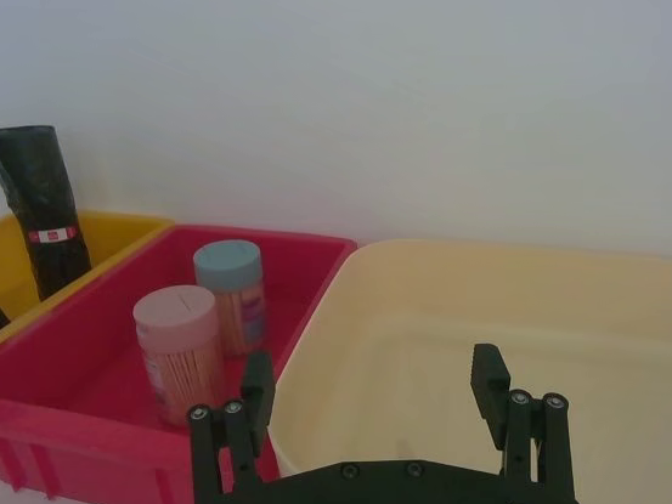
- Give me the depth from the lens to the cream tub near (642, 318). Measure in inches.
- ~13.8 in
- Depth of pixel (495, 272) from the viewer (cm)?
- ~37.4 cm
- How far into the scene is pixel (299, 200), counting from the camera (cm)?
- ~42.7 cm
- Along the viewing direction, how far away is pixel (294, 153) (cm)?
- ~40.9 cm
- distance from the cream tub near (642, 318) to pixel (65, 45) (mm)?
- ~527 mm
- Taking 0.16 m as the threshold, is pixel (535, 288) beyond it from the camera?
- yes
